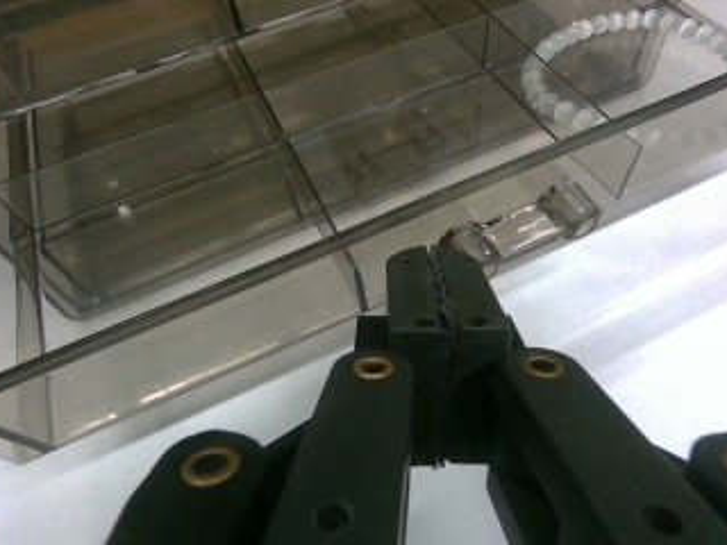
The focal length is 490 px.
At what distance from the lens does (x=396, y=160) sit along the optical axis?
0.589 feet

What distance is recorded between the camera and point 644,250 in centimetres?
15.3

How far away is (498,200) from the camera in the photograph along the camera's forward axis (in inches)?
4.32

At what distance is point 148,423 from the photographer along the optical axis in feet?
0.47

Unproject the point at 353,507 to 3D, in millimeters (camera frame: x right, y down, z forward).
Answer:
(-1, 24, 50)

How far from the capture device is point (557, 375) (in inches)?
2.78

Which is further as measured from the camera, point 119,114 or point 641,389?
point 119,114

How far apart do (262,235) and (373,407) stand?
0.388 feet

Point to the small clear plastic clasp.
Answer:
(519, 230)

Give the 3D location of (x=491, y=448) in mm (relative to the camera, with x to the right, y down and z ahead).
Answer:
(21, 28, 78)

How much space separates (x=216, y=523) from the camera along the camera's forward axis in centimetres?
5.1

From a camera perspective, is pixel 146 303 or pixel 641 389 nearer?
pixel 641 389

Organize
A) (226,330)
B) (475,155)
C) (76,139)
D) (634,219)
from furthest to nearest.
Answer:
1. (76,139)
2. (475,155)
3. (634,219)
4. (226,330)

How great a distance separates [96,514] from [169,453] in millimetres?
93

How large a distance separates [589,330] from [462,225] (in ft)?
0.19

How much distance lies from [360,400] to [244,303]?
43 mm

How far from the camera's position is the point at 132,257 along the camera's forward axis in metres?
0.17

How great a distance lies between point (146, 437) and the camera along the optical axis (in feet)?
0.46
